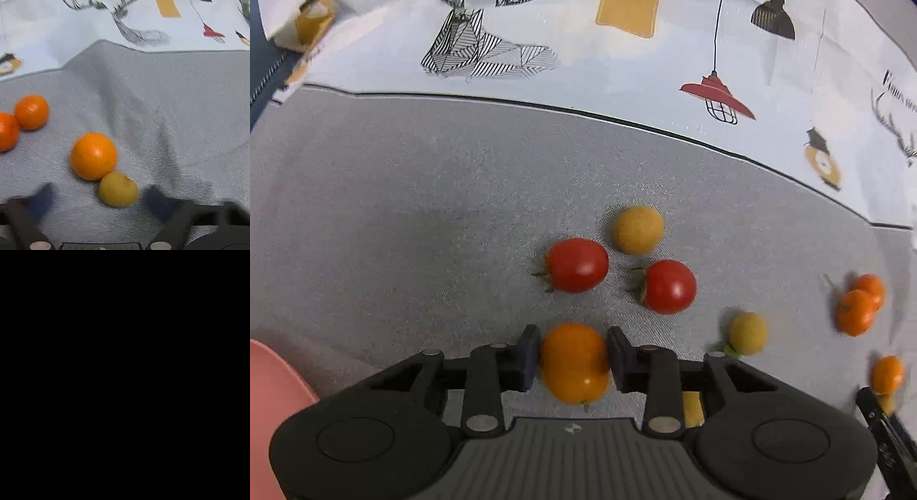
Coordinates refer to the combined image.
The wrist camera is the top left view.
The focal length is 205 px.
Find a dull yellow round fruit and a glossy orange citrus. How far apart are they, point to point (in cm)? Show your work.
Dull yellow round fruit: at (118, 189), depth ≈ 14.3 cm
Glossy orange citrus: at (93, 155), depth ≈ 15.3 cm
Difference in the image plane ≈ 3.0 cm
Depth difference = 15.3 - 14.3 = 1.0 cm
Straight-line distance = sqrt(difference in the image plane^2 + depth difference^2) = sqrt(3.0^2 + 1.0^2) = 3.2 cm
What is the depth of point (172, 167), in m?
0.165
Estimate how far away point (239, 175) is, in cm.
16.4
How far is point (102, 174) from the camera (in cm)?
15.6
